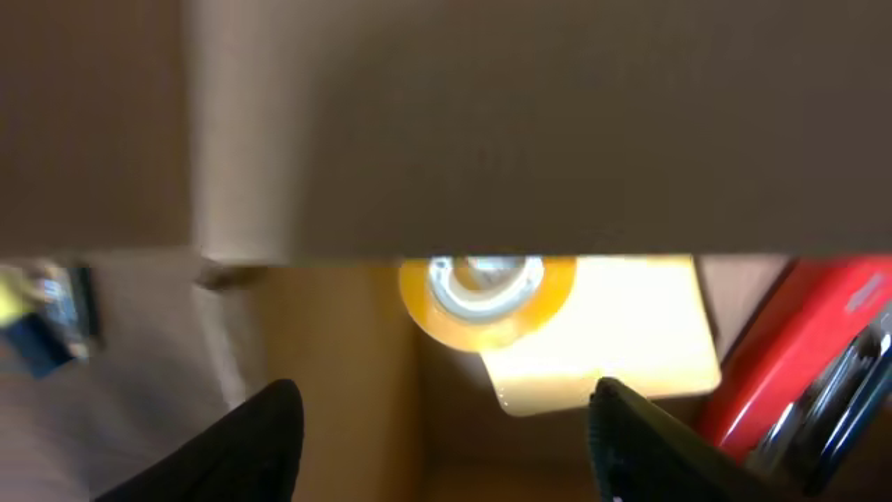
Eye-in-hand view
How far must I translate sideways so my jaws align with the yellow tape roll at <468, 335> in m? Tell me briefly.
0.009 m to the right or so.
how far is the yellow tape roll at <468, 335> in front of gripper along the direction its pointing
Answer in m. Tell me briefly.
That'd be 0.055 m.
